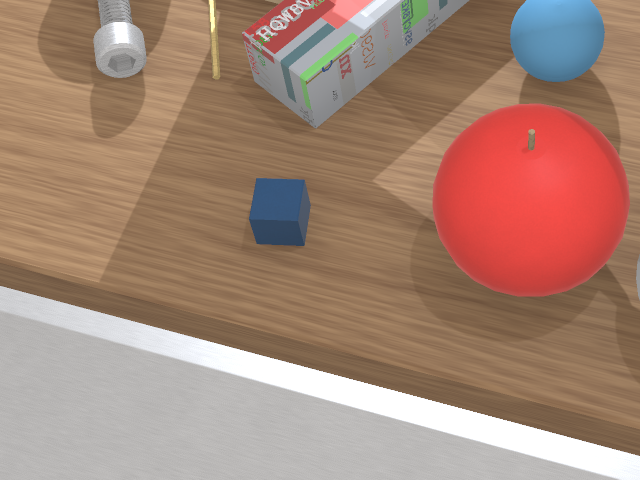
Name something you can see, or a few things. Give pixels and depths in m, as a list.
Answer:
- ball [557, 38]: 0.549 m

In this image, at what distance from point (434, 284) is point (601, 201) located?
0.090 meters

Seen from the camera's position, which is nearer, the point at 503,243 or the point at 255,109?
the point at 503,243

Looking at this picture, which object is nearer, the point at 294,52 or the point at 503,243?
the point at 503,243

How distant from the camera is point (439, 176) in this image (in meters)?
0.499

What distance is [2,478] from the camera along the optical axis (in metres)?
1.194

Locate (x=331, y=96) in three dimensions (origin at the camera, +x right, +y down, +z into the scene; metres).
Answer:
(0.005, -0.067, 0.578)

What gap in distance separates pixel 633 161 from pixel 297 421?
0.686m

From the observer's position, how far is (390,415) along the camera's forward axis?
3.864 feet

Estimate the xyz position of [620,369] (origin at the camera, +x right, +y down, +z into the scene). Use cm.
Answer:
(12.2, 5.2, 50.1)

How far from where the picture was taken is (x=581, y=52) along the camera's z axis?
1.814 ft

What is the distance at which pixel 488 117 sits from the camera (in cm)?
49.6

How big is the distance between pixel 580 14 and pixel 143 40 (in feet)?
0.697

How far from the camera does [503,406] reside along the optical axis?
20.25 inches

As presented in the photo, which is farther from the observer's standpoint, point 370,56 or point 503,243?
point 370,56

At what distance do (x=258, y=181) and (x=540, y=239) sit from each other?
0.451 feet

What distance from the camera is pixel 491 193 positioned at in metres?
0.473

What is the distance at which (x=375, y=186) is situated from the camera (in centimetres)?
56.4
